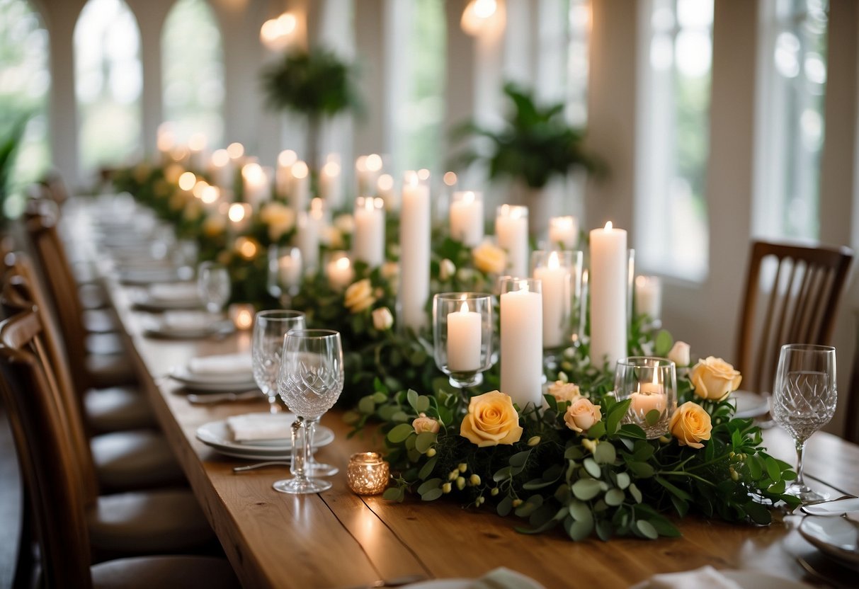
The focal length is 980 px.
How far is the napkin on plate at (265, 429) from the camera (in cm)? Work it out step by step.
Endpoints: (226, 423), (296, 419)
Actual size ~ 12.4 cm
Size in pixels = sqrt((296 - 226)**2 + (423 - 419)**2) = 70 px
Depth = focal length * actual size / size in pixels = 980 * 12.4 / 70 = 173.6 cm
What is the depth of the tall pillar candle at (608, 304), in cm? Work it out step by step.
Endpoints: (610, 221), (609, 369)
Actual size ~ 25.6 cm
Size in pixels = sqrt((610 - 609)**2 + (369 - 221)**2) = 148 px
Depth = focal length * actual size / size in pixels = 980 * 25.6 / 148 = 169.5 cm
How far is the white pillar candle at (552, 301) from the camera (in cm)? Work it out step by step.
Endpoints: (548, 251), (561, 347)
Actual size ~ 17.6 cm
Size in pixels = sqrt((561 - 548)**2 + (347 - 251)**2) = 97 px
Depth = focal length * actual size / size in pixels = 980 * 17.6 / 97 = 177.8 cm
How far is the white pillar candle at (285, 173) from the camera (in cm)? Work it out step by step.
Endpoints: (289, 149), (280, 196)
Actual size ~ 20.2 cm
Size in pixels = sqrt((289 - 280)**2 + (196 - 149)**2) = 48 px
Depth = focal length * actual size / size in pixels = 980 * 20.2 / 48 = 412.4 cm
